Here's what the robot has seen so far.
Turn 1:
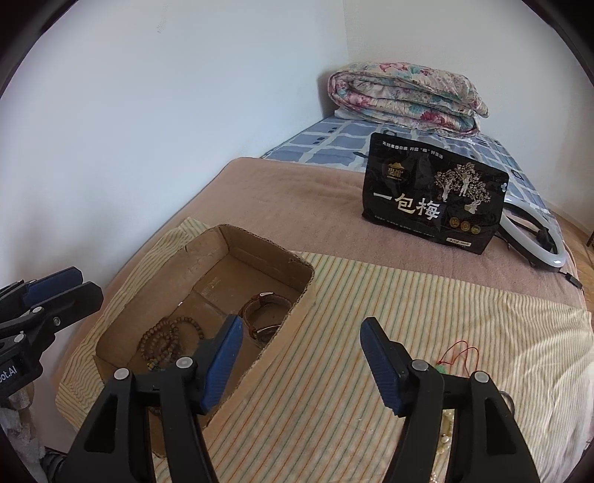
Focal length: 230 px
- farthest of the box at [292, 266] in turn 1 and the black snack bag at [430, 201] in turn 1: the black snack bag
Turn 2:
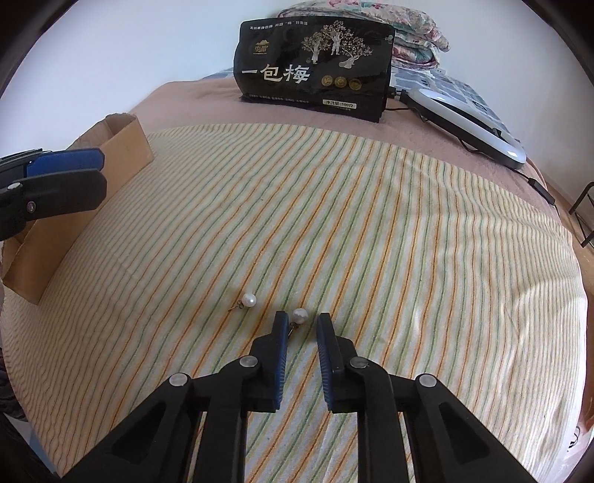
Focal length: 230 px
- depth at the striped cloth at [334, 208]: 17 centimetres
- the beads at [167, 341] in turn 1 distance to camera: 24 centimetres
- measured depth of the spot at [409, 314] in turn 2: 12 centimetres
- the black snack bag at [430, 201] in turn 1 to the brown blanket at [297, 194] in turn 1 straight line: 26 centimetres
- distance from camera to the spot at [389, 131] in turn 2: 24 centimetres
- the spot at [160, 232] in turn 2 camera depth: 16 centimetres
